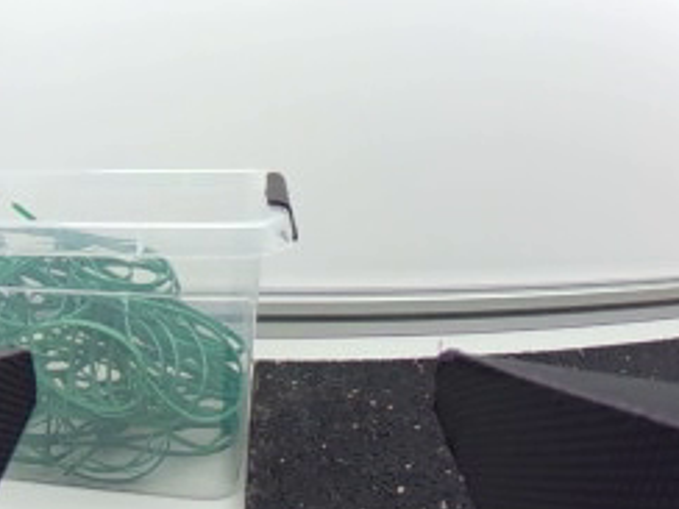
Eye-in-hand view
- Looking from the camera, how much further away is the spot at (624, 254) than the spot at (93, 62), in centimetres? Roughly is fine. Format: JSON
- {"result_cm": 12}
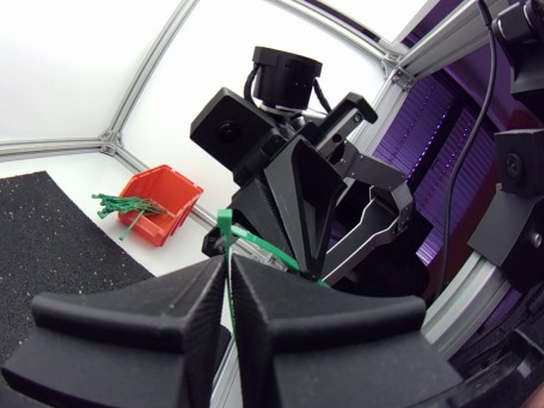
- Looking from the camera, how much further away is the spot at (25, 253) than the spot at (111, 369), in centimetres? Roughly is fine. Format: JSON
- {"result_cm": 28}
